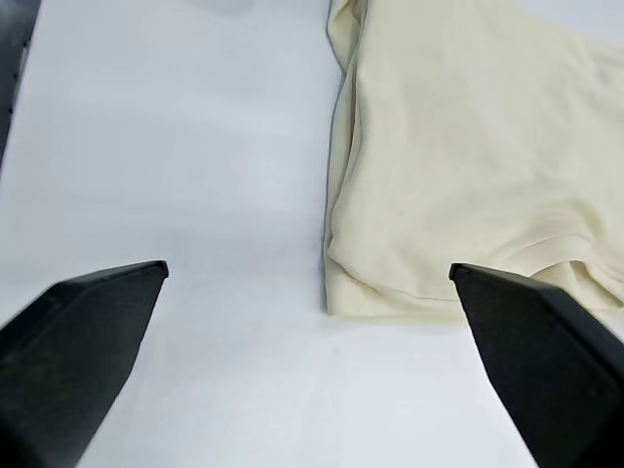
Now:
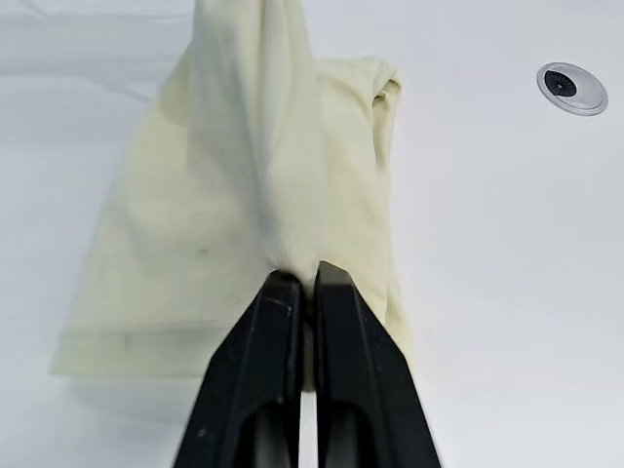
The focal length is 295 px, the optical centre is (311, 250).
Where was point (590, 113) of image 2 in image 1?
out of view
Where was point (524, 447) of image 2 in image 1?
out of view
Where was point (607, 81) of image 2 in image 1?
out of view
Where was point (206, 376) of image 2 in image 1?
on the gripper
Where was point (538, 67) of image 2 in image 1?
out of view
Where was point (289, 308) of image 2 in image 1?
on the gripper
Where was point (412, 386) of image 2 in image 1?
on the gripper
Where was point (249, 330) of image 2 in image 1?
on the gripper
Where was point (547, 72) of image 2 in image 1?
out of view
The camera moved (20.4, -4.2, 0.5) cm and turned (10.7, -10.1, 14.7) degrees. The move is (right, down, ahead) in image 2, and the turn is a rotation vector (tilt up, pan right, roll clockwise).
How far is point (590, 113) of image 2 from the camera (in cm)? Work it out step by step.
Same point in image 1: out of view, so can't triangulate
Estimated depth ~ 23.2 cm
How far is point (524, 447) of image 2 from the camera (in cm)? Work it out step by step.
Same point in image 1: out of view, so can't triangulate
Estimated depth ~ 14.8 cm
